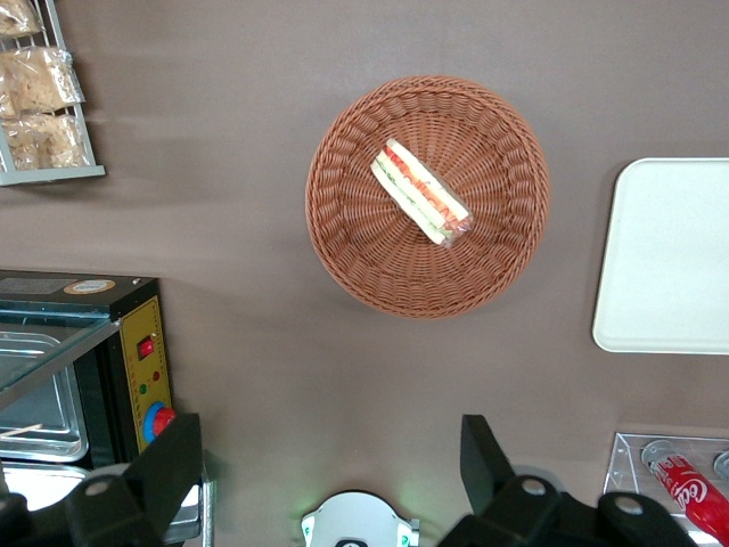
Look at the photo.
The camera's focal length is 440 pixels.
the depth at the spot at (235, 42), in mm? 548 mm
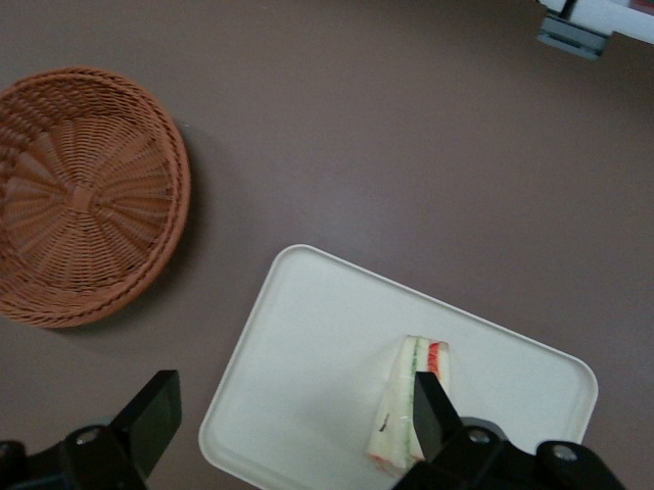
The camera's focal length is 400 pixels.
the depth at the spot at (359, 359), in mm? 446 mm
